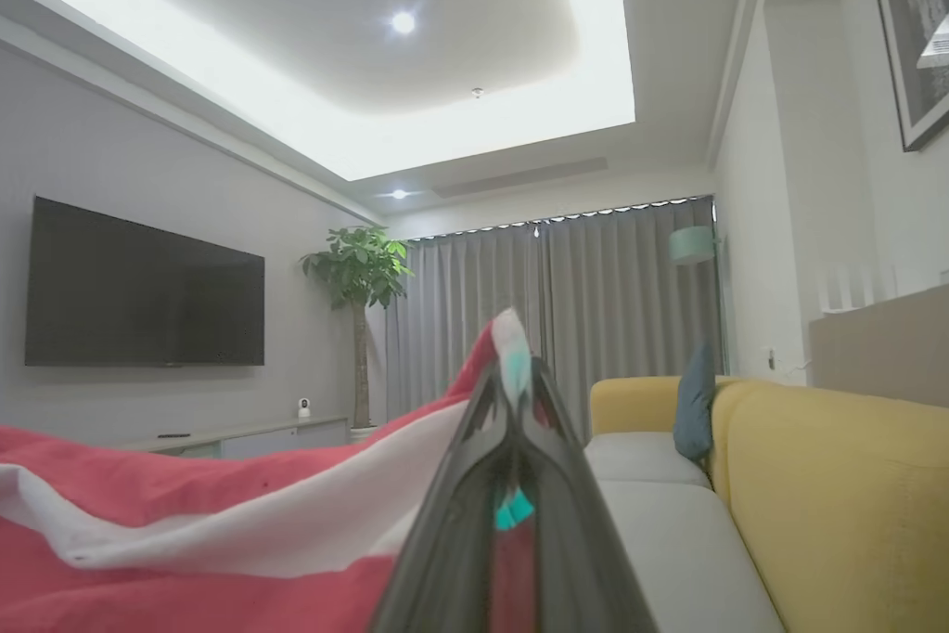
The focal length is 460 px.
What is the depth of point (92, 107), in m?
2.196
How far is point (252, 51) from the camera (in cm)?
237.9
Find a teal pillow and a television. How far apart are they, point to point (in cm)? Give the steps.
Teal pillow: pixel (698, 381), depth ≈ 184.1 cm
Television: pixel (146, 295), depth ≈ 229.9 cm
Gap across the image ≈ 265.4 cm
Depth gap = 229.9 - 184.1 = 45.8 cm
Straight-line distance = sqrt(gap across the image^2 + depth gap^2) = sqrt(265.4^2 + 45.8^2) = 269.3 cm
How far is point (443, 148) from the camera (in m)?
3.342
